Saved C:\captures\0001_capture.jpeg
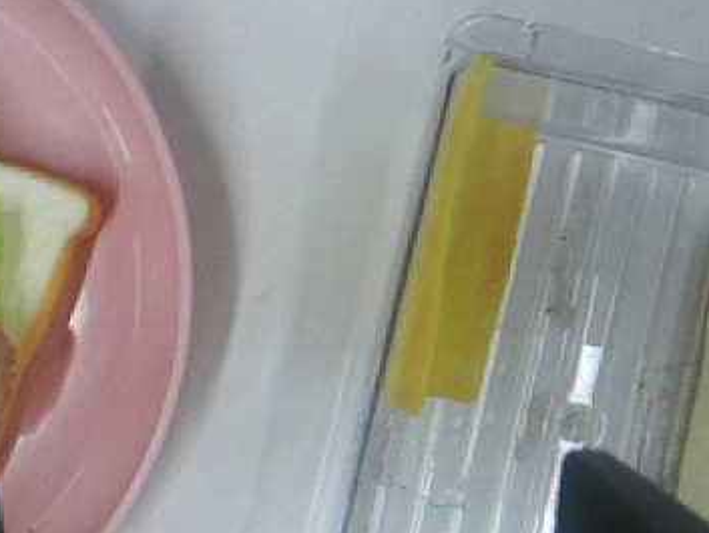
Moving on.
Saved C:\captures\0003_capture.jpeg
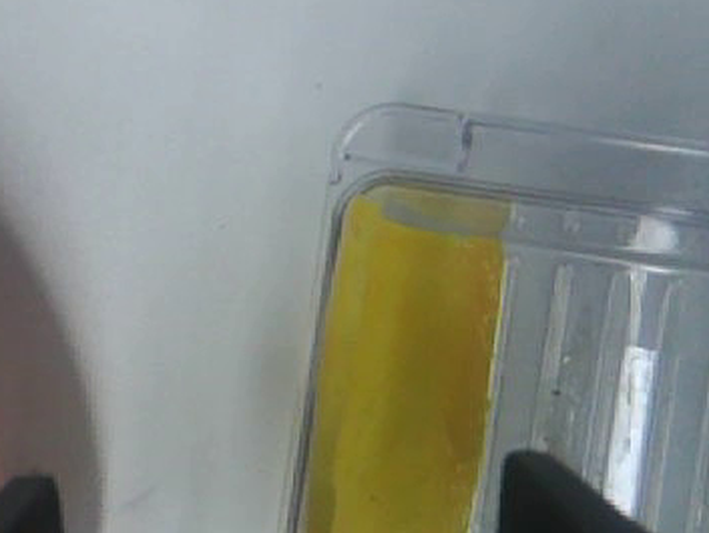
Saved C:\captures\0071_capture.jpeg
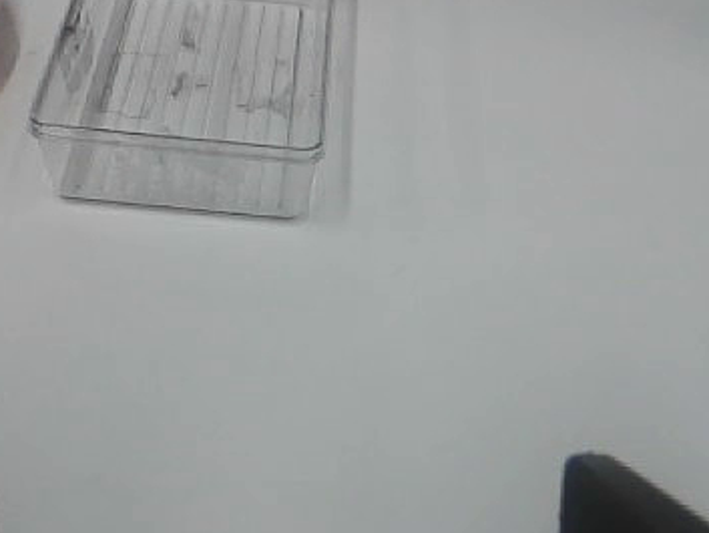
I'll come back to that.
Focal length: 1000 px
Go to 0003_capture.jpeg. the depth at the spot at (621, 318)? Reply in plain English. That's 8.1 in.
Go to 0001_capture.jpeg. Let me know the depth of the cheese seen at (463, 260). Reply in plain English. About 11.0 in from the camera.
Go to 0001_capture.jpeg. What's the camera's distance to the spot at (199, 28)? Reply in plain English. The spot at (199, 28) sits about 11.2 in away.
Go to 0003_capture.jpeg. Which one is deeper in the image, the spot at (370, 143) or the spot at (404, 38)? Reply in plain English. I think the spot at (404, 38).
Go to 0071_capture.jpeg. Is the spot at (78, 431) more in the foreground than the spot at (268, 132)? Yes
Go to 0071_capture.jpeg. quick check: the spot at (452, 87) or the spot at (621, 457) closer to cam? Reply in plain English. Should be the spot at (621, 457).
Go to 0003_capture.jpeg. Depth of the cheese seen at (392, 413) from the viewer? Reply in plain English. I'd say 7.5 in.
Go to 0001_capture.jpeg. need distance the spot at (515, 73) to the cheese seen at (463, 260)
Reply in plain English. 2.2 in
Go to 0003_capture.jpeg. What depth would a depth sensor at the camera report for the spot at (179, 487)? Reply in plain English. About 8.0 in.
